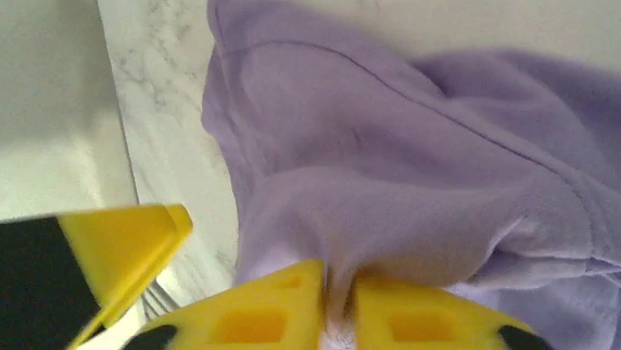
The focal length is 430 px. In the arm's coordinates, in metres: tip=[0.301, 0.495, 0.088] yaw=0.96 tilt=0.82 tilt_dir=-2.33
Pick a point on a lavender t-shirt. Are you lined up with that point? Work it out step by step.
Lavender t-shirt: at (423, 169)
Spot straight below the gripper: (497, 181)
Offset right in the picture ~ -0.016 m
Offset up in the picture ~ 0.006 m
Picture right, in the arm's axes = (cos(yaw), sin(yaw)) = (cos(0.96), sin(0.96)) = (0.574, 0.819)
Picture up, in the arm's axes = (-sin(yaw), cos(yaw)) = (-0.819, 0.574)
Move = offset right * picture right + offset up * picture up = -0.016 * (0.574, 0.819) + 0.006 * (-0.819, 0.574) = (-0.014, -0.010) m
Target = tip + move = (0.301, 0.495) + (-0.014, -0.010) = (0.287, 0.485) m
Distance to move = sqrt((-0.014)**2 + (-0.010)**2) = 0.017 m
Lined up (within 0.02 m)? 0.017 < 0.02, so yes
